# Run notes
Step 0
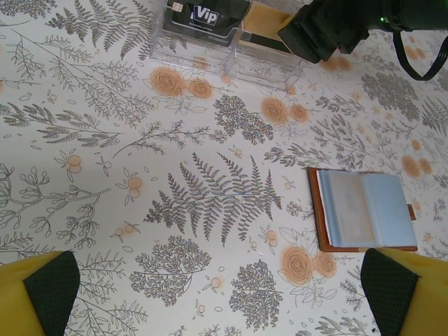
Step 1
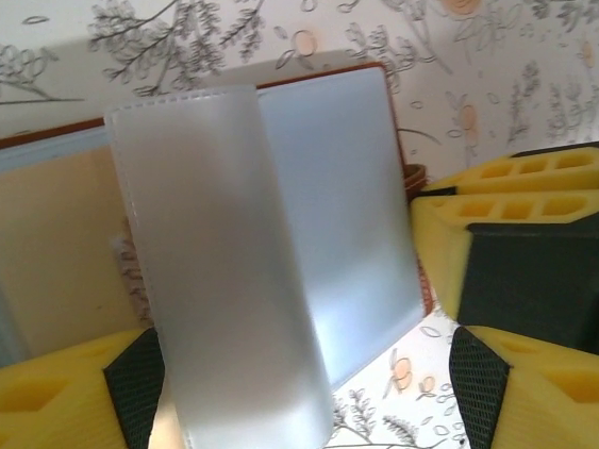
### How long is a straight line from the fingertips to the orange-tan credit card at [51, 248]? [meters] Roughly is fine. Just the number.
0.07

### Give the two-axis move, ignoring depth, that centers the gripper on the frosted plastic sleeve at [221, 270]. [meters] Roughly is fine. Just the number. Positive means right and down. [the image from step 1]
-0.02, -0.01

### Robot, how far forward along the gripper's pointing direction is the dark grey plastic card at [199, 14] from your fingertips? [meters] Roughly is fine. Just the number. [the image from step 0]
0.30

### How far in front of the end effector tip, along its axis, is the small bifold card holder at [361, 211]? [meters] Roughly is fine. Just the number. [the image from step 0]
0.23

